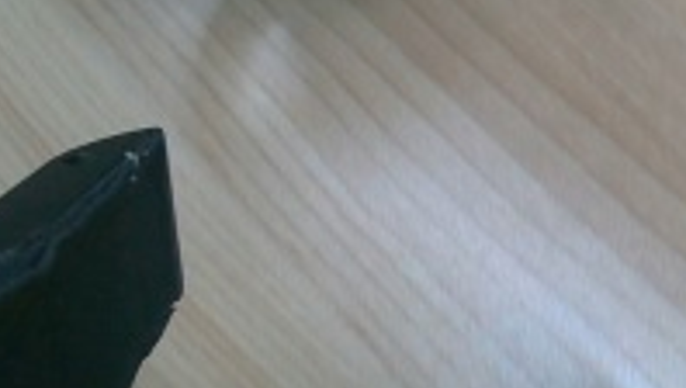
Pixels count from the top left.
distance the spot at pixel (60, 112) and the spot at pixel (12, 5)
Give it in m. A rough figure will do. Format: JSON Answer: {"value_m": 0.04}
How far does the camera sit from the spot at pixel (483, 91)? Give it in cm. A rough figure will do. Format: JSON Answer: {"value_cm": 19}
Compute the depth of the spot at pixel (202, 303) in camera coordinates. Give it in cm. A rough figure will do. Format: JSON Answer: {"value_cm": 17}
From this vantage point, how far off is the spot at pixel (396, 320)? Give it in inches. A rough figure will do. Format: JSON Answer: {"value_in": 7}
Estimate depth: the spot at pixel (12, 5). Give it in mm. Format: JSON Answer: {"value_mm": 208}
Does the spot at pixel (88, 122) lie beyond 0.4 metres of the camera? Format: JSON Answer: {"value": false}
